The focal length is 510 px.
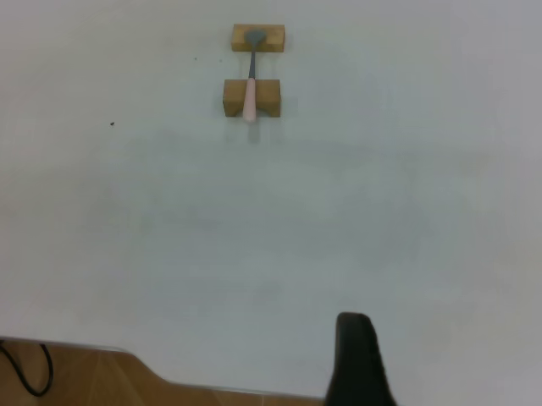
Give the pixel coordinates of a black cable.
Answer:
(21, 377)

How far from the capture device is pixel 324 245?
50.7 cm

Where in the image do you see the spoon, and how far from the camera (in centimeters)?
[251,94], 55.2 centimeters

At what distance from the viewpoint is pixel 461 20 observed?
639 millimetres

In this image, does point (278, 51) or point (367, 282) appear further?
point (278, 51)

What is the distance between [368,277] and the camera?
49.1 centimetres

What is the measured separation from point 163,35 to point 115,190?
220 mm

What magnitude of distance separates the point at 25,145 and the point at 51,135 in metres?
0.029

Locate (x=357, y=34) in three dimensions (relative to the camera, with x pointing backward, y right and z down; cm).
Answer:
(-63.3, 11.2, -21.2)

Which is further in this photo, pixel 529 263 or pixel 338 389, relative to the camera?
pixel 529 263

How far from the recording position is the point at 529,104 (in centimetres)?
57.9

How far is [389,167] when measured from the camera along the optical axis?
546mm

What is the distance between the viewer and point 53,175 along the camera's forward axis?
1.809ft

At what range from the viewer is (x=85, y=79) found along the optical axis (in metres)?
0.610

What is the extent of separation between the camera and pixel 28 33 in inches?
25.43

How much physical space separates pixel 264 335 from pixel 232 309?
0.127 ft

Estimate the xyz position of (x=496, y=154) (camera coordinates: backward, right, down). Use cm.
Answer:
(-55.0, 24.4, -5.6)

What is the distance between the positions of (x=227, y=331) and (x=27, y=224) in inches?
9.21

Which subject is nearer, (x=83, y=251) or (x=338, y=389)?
(x=338, y=389)
